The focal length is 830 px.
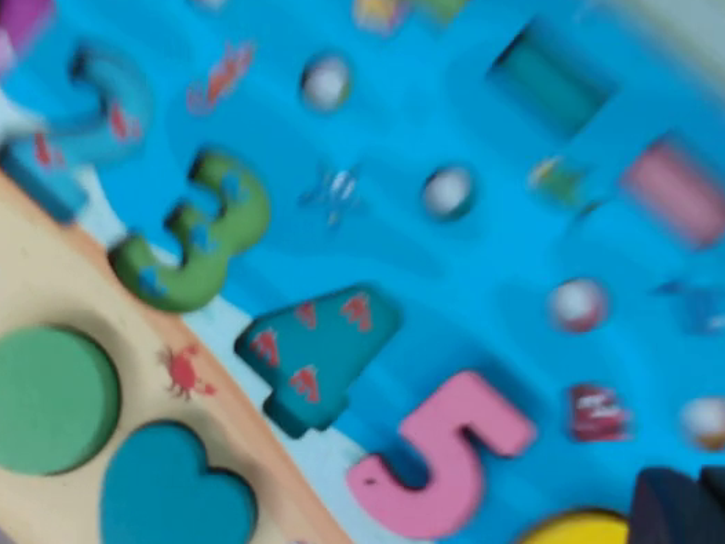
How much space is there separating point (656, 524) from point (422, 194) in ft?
0.348

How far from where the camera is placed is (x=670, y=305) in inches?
7.29

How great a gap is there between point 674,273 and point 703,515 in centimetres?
9.8

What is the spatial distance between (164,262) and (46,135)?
4.3 cm

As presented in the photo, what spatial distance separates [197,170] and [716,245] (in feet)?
0.388

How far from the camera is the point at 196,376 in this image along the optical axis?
0.627 feet

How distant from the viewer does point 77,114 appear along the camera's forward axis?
20.1cm

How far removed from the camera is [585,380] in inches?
7.28

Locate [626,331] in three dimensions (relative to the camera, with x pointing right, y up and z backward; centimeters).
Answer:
(5.8, -1.3, -18.5)

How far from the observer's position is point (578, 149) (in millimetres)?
190

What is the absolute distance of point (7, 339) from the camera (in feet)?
0.621

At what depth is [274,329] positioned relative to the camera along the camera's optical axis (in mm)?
195

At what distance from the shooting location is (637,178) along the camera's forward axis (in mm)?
188

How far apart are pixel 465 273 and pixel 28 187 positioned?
0.106m

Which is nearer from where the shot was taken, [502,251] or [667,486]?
[667,486]

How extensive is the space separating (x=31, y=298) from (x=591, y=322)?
0.130 m

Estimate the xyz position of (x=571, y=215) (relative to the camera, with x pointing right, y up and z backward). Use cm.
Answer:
(4.7, 1.3, -18.8)

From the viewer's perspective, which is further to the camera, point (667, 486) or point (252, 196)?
point (252, 196)

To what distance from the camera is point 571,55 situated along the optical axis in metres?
0.192

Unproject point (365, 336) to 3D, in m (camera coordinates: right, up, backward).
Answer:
(0.001, -0.015, -0.192)

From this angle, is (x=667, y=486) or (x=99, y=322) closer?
(x=667, y=486)
